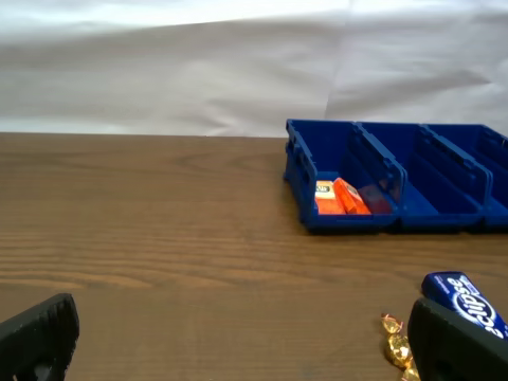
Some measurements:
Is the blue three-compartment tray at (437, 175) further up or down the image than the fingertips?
The blue three-compartment tray at (437, 175) is further up in the image.
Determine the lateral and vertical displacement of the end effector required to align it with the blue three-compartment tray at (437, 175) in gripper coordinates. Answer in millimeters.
The sideways and vertical offset from the gripper's axis to the blue three-compartment tray at (437, 175) is 241 millimeters right and 106 millimeters down.
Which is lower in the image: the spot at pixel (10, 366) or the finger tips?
The spot at pixel (10, 366) is lower in the image.
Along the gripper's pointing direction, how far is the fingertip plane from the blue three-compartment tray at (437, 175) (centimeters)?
The approach depth from the fingertips to the blue three-compartment tray at (437, 175) is about 35.4 centimeters.
